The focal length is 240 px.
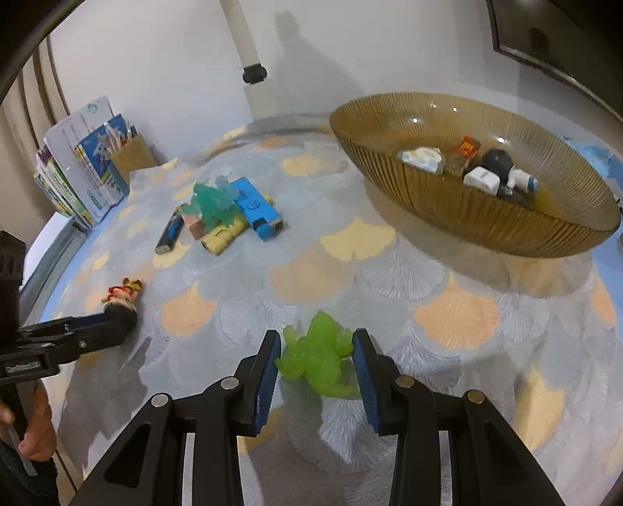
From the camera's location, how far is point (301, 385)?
118mm

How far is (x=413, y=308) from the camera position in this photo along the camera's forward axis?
13.1cm

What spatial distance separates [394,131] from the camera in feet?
0.73

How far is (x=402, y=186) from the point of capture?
11.0cm

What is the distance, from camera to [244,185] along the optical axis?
0.713ft

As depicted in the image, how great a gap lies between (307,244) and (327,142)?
191mm

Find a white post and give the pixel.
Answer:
(241, 36)

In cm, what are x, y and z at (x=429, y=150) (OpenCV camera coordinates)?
(12.1, -13.1, 20.6)

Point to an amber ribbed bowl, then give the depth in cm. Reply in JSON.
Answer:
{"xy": [467, 210], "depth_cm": 8.9}

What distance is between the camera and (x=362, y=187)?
21.5 centimetres

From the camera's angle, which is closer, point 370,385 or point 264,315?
point 370,385

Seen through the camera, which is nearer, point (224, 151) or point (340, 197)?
point (340, 197)

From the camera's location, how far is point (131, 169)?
0.40 meters

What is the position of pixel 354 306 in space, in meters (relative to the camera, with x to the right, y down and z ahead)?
(0.024, 0.019, 0.141)

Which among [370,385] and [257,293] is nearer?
[370,385]

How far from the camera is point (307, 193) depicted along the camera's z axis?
22.7cm

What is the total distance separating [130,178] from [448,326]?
2.054 feet

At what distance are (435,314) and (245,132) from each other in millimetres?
351

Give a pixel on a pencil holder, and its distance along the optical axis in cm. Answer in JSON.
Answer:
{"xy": [133, 153], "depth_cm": 37.8}

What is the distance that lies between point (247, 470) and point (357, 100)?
310 millimetres
